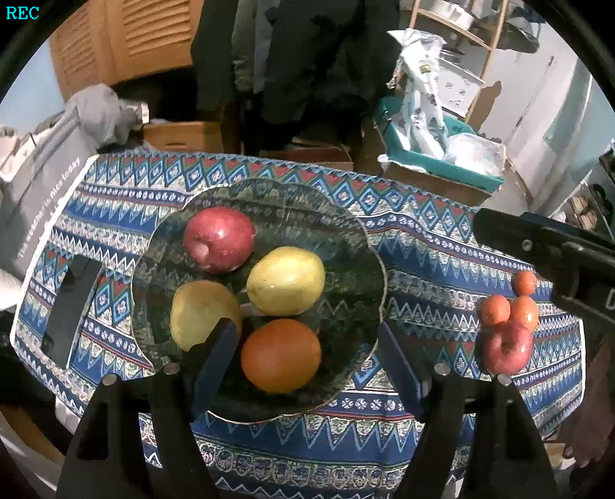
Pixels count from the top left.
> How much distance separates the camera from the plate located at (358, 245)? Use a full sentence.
The image puts the plate located at (358, 245) at a depth of 23.4 cm.
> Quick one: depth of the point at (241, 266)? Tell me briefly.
The point at (241, 266) is at a depth of 25.9 cm.
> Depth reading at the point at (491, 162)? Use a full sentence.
In this image, the depth of the point at (491, 162) is roughly 44.8 cm.
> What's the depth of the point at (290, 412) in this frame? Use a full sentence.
Relative to the camera, the point at (290, 412) sits at a depth of 15.0 cm.
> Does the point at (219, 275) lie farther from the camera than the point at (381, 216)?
no
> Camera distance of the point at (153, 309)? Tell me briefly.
The scene depth at the point at (153, 309) is 20.8 cm.
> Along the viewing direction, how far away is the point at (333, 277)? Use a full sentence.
Seen from the camera, the point at (333, 277) lies at a depth of 25.7 cm.
